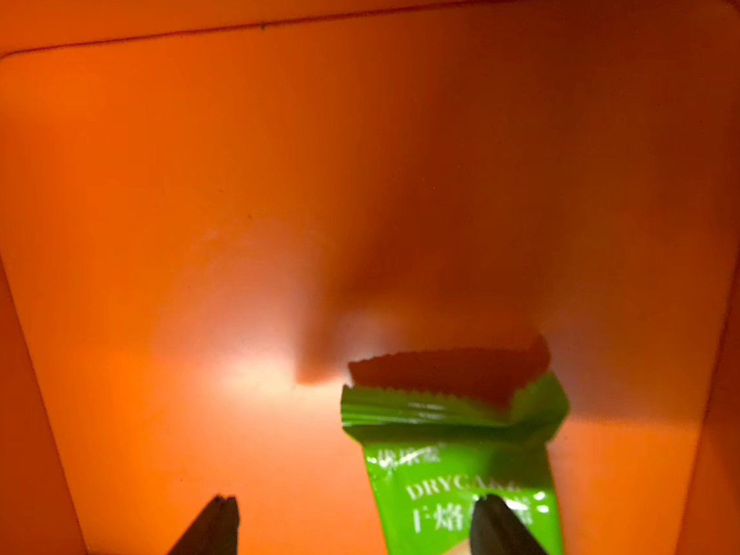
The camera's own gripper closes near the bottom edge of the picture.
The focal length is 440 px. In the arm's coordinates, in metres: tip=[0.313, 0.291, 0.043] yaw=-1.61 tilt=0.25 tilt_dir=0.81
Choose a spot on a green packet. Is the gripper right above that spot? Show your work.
Green packet: at (449, 480)
Where the gripper would land: (364, 469)
Error right in the picture ≈ 0.021 m
Error up in the picture ≈ 0.000 m
Picture right, in the arm's axes = (cos(yaw), sin(yaw)) = (cos(-1.61), sin(-1.61)) = (-0.039, -0.999)
Picture up, in the arm's axes = (-sin(yaw), cos(yaw)) = (0.999, -0.039)
Move = error right × picture right + error up × picture up = 0.021 × (-0.039, -0.999) + 0.000 × (0.999, -0.039) = (-0.001, -0.021) m
Goal = tip + move = (0.313, 0.291) + (-0.001, -0.021) = (0.312, 0.270) m
Length of the move = √((-0.001)² + (-0.021)²) = 0.021 m
Lined up (within 0.02 m)? 0.021 ≥ 0.02, so no
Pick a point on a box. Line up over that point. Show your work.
Box: at (205, 198)
Where the gripper would land: (364, 469)
Error right in the picture ≈ -0.042 m
Error up in the picture ≈ 0.061 m
Picture right, in the arm's axes = (cos(yaw), sin(yaw)) = (cos(-1.61), sin(-1.61)) = (-0.039, -0.999)
Picture up, in the arm's axes = (-sin(yaw), cos(yaw)) = (0.999, -0.039)
Move = error right × picture right + error up × picture up = -0.042 × (-0.039, -0.999) + 0.061 × (0.999, -0.039) = (0.063, 0.040) m
Goal = tip + move = (0.313, 0.291) + (0.063, 0.040) = (0.376, 0.331) m
Length of the move = √(0.063² + 0.040²) = 0.075 m
Lined up already (within 0.02 m)? 0.075 ≥ 0.02, so no
